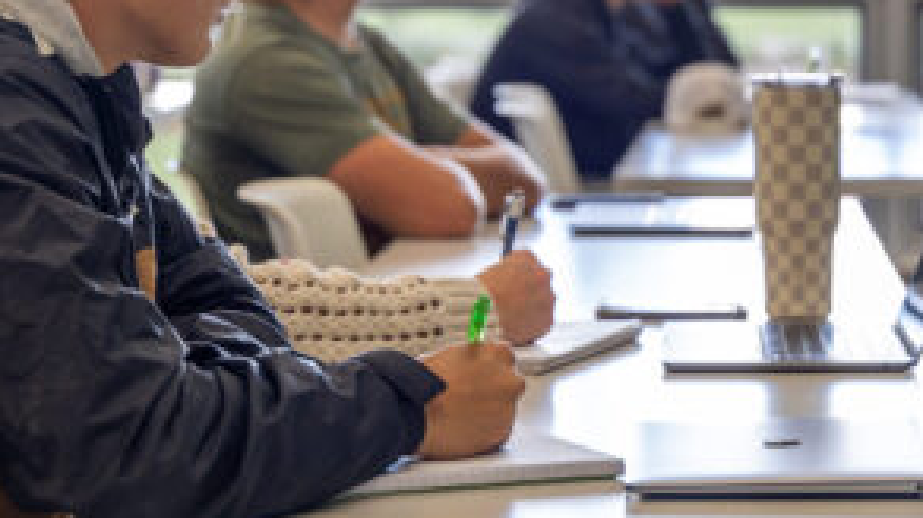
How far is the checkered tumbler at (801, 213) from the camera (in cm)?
220.7
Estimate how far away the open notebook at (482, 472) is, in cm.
154.8
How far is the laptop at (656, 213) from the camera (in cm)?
316.2
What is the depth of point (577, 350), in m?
2.061
